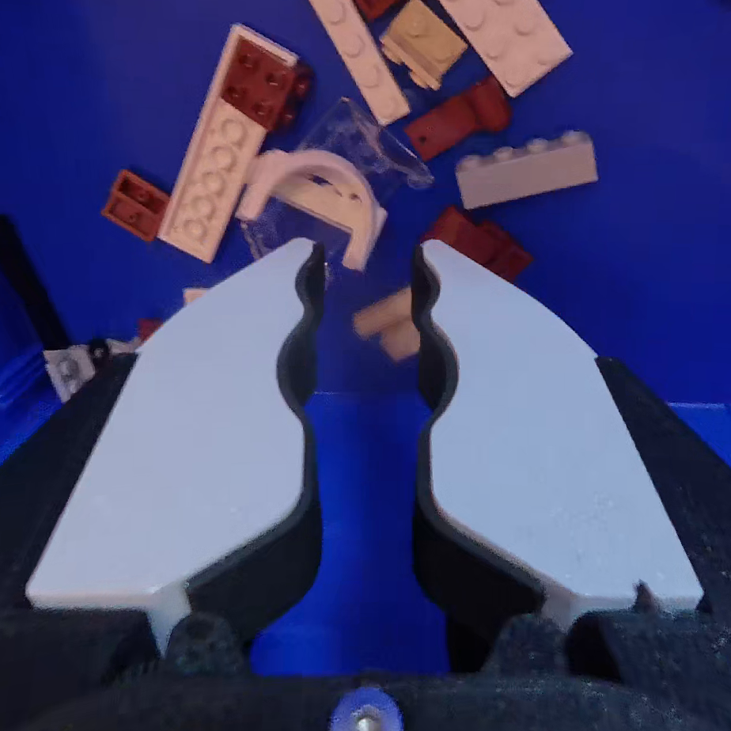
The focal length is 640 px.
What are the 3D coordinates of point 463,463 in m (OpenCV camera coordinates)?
(0.012, 0.011, 0.079)

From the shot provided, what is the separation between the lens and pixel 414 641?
15.3 centimetres

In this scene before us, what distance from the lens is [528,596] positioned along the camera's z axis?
6.8 cm

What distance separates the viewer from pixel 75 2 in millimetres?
148

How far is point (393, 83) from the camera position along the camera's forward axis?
5.63 inches

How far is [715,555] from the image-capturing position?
0.070 meters

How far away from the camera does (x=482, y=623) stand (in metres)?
0.076

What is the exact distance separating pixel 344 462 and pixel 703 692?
13.7cm

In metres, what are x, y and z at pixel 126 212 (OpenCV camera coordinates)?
(-0.068, -0.045, 0.179)

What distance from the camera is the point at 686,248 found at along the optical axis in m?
0.162

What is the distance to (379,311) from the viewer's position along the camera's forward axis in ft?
0.597

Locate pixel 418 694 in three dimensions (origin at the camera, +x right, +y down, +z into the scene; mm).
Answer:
(4, 26, 55)

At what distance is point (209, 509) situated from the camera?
74 mm
